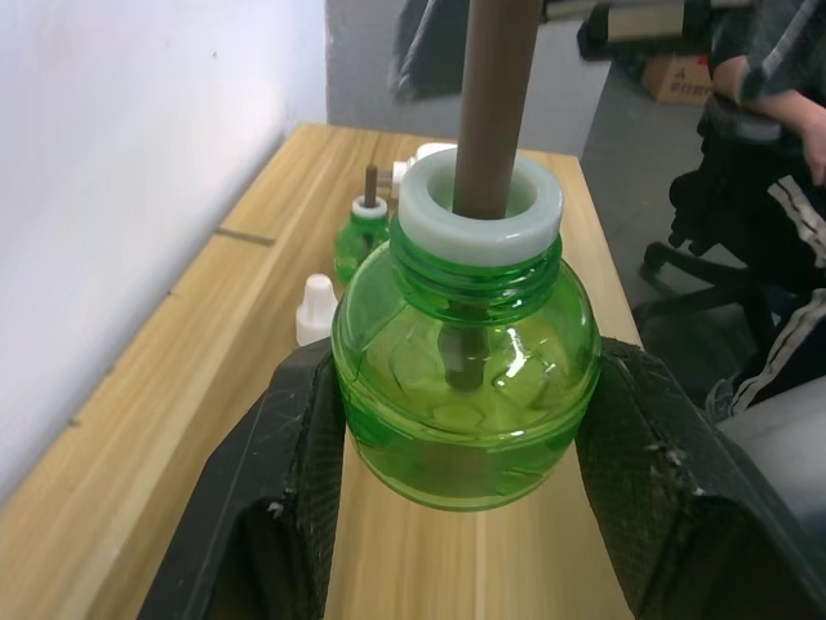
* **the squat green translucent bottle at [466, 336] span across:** 1.5 inches
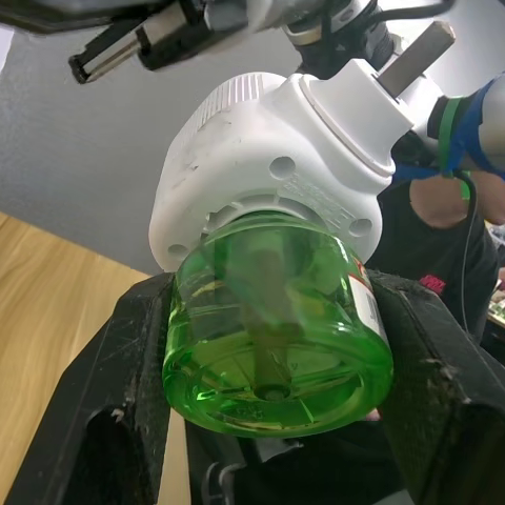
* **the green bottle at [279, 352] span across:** 1.5 inches
